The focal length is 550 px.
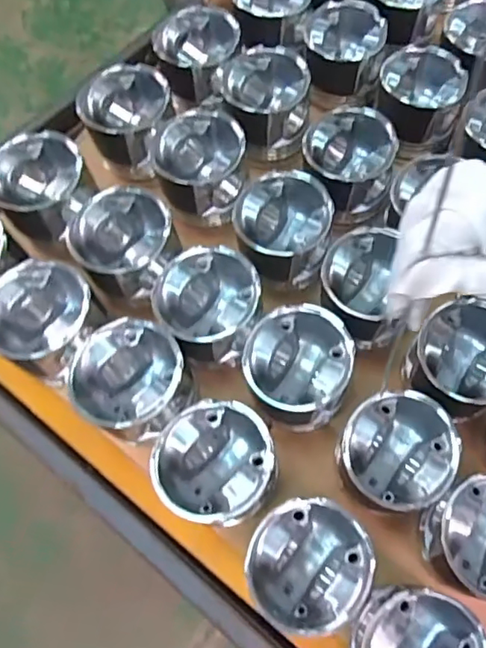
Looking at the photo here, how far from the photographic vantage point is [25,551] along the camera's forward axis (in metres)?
1.114

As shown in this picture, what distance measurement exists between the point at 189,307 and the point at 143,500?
0.182 m

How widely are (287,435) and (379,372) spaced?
109 mm

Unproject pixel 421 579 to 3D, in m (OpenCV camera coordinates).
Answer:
(0.156, 0.223, 0.452)

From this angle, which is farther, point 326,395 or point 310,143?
point 310,143

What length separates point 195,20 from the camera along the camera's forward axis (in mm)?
633

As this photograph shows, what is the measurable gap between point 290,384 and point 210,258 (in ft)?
0.448

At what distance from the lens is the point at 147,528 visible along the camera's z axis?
0.495 meters

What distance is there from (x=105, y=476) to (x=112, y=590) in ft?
2.273

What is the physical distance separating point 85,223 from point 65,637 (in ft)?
2.771

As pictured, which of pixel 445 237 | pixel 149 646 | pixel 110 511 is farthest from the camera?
pixel 149 646

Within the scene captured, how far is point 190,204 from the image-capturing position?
587mm

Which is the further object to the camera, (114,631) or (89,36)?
(89,36)

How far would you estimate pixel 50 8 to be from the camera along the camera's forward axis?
5.436ft

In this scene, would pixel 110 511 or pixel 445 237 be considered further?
pixel 110 511

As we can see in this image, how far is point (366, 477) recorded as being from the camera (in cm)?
46.0

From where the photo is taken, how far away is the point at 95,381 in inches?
19.59

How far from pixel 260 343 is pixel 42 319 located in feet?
0.685

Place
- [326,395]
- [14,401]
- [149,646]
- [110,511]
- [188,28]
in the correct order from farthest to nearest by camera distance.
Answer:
[149,646] → [188,28] → [14,401] → [110,511] → [326,395]

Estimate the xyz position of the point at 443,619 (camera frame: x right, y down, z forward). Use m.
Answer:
(0.159, 0.234, 0.409)

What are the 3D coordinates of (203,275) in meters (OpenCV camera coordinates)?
(-0.033, -0.043, 0.513)

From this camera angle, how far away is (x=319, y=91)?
0.639 m

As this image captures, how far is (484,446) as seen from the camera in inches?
19.09
